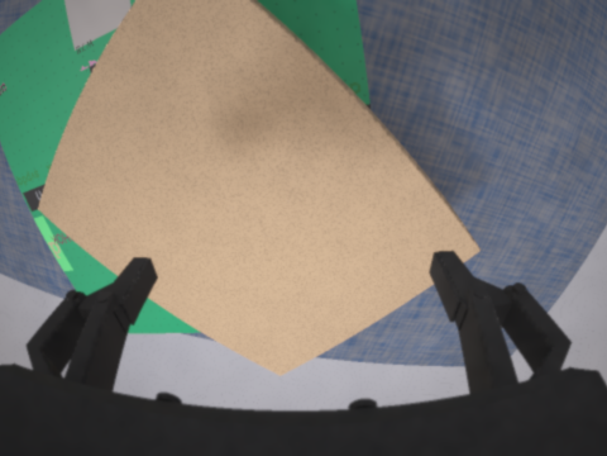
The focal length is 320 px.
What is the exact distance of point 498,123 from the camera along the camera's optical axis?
20.6cm

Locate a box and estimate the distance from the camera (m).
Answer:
(245,183), 0.165 m

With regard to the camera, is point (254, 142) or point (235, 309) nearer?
point (254, 142)

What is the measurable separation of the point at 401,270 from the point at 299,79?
127 mm

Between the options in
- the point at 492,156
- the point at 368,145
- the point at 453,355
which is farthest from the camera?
the point at 453,355

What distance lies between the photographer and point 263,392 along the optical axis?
1.801m

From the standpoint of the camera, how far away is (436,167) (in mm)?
230

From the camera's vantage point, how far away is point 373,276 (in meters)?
0.197

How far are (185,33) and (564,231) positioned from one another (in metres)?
0.361

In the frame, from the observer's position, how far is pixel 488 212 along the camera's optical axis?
0.814 feet

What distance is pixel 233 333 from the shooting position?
232 mm

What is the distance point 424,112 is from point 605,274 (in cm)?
197.1

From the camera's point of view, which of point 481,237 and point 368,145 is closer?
point 368,145

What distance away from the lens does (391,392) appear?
5.846ft

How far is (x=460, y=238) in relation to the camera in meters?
0.179

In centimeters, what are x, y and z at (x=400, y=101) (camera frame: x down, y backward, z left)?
(-8.8, -20.5, -6.6)

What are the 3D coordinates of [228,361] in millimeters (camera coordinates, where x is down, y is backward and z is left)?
(727, -1630, 418)

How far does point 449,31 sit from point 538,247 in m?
0.228
